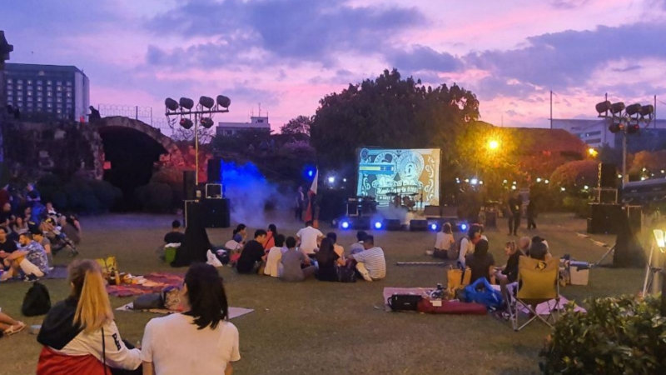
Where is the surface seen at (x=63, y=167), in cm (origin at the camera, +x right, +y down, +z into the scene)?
(-1193, -87, 2862)

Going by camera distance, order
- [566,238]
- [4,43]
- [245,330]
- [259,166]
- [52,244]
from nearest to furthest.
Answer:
[245,330] → [52,244] → [566,238] → [4,43] → [259,166]

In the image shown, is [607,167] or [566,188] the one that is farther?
[566,188]

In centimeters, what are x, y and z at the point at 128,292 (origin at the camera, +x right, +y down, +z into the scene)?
(-310, 160, 980)

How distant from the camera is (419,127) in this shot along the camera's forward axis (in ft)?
99.2

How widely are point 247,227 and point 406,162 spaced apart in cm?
719

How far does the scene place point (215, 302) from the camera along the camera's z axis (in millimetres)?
2973

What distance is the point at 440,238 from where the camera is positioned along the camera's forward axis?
47.0ft

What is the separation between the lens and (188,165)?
103ft

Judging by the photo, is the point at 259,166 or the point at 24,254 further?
the point at 259,166

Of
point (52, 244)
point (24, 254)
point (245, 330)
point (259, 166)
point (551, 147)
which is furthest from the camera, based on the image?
point (551, 147)

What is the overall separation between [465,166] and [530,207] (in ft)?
30.3

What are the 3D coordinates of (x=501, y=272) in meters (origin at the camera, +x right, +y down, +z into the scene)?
(2.52, 1.26, 9.66)

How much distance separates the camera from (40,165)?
93.0ft

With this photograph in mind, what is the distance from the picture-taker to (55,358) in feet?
11.3

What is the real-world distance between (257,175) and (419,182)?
10.0 metres

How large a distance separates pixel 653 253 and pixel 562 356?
198 inches

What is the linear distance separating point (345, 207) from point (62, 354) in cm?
2083

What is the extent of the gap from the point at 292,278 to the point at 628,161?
103 ft

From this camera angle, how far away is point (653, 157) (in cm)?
3581

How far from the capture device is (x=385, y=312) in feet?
28.5

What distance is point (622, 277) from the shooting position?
38.2 feet
